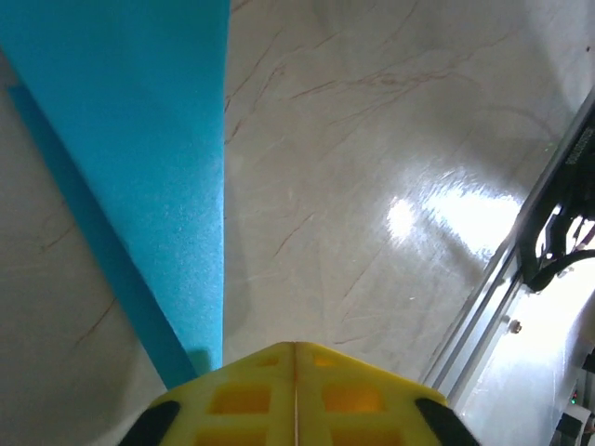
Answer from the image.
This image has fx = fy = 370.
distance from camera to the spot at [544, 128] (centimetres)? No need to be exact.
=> 23 centimetres
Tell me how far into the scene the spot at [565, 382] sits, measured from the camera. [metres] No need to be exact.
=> 0.56 metres
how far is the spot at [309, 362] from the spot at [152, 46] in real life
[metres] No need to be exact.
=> 0.07 metres
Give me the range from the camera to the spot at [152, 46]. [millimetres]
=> 65 millimetres
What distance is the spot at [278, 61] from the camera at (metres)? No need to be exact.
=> 0.09 metres
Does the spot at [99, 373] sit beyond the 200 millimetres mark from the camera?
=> nope
